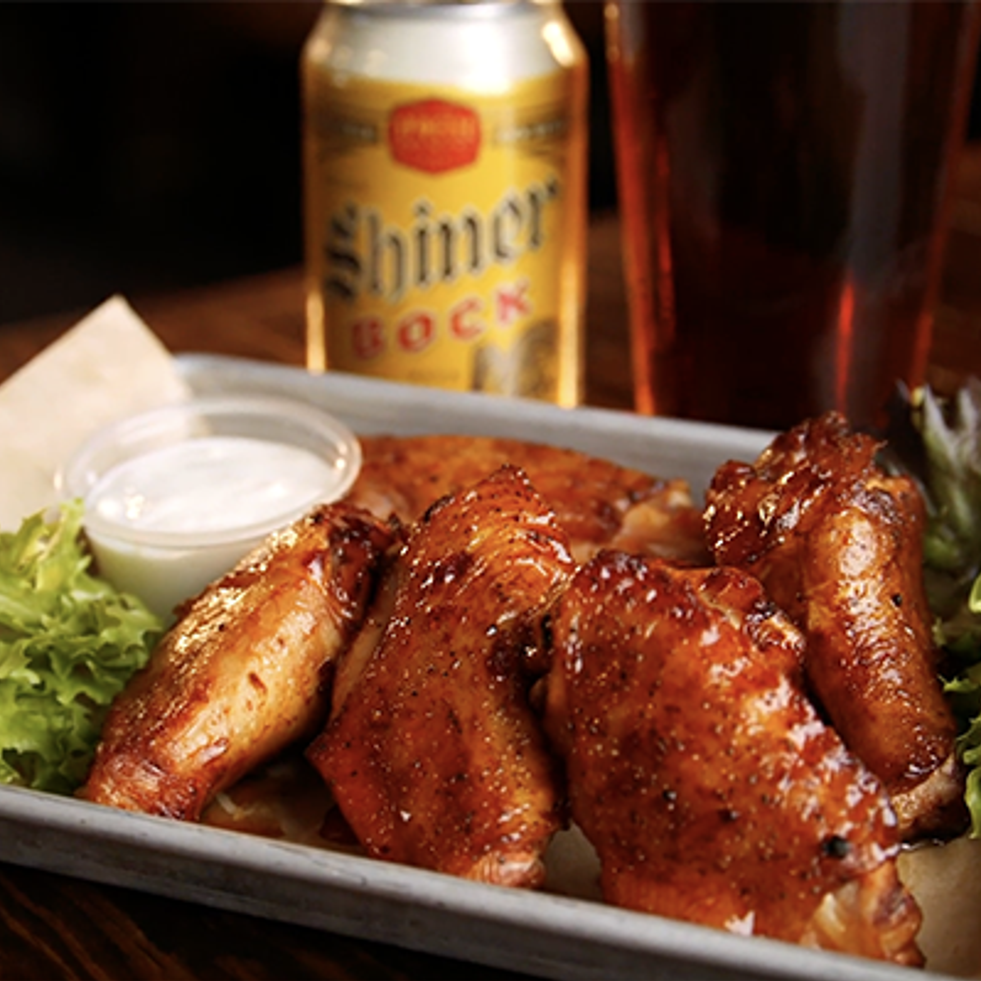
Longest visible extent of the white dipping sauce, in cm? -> 6.2 centimetres.
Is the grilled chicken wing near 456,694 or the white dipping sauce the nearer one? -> The grilled chicken wing.
